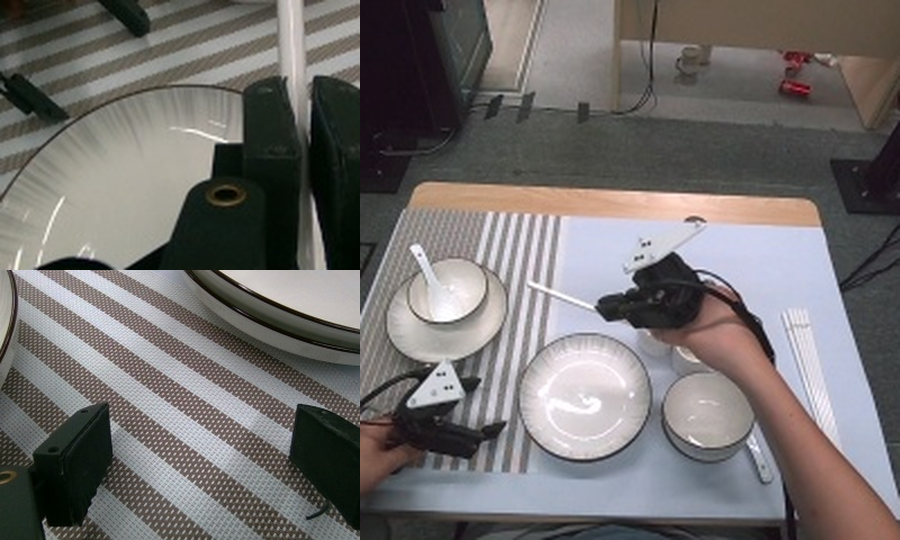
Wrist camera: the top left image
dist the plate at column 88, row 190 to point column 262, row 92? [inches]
7.7
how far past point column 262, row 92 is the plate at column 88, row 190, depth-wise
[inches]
7.1
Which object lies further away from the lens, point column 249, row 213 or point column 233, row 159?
point column 233, row 159
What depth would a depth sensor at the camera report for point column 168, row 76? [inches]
12.5
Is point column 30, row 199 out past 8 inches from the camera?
Yes.
